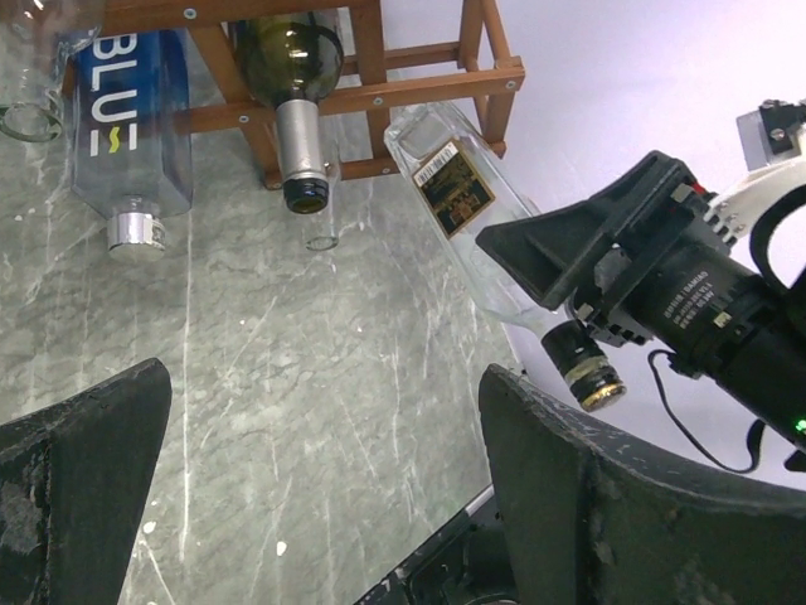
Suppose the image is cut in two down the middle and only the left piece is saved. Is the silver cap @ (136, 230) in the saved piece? Yes.
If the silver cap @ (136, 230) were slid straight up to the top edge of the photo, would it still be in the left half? Yes.
